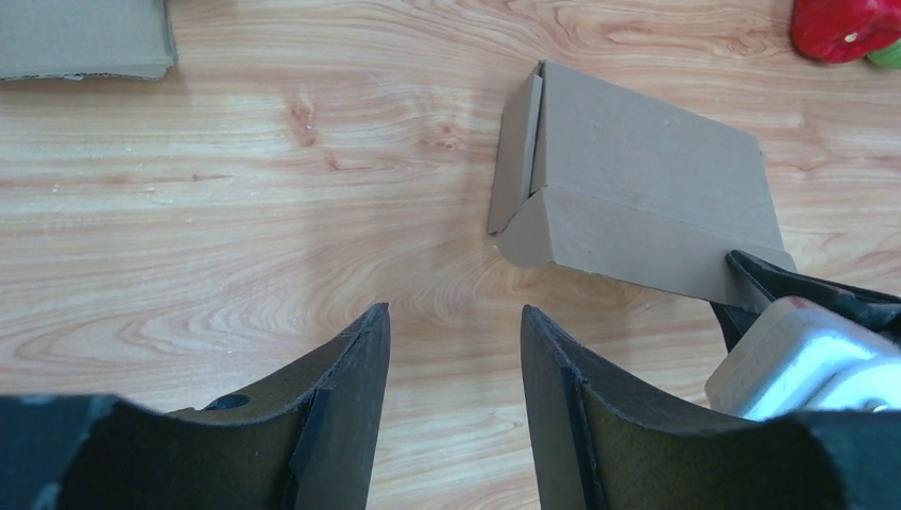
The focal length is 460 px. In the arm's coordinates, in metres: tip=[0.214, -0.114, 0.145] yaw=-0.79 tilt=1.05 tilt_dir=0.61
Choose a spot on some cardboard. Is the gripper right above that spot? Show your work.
Cardboard: at (630, 190)
Spot straight below the gripper: (389, 315)
Gap right in the picture ≈ 0.123 m
Gap up in the picture ≈ 0.071 m
Picture right, in the arm's axes = (cos(yaw), sin(yaw)) = (cos(-0.79), sin(-0.79)) = (0.704, -0.710)
Picture up, in the arm's axes = (-sin(yaw), cos(yaw)) = (0.710, 0.704)
Move = gap right × picture right + gap up × picture up = 0.123 × (0.704, -0.710) + 0.071 × (0.710, 0.704) = (0.137, -0.037) m
Target = tip + move = (0.214, -0.114) + (0.137, -0.037) = (0.351, -0.151) m
Distance to move = √(0.137² + (-0.037)²) = 0.142 m
Lined up (within 0.02 m)? 0.142 ≥ 0.02, so no
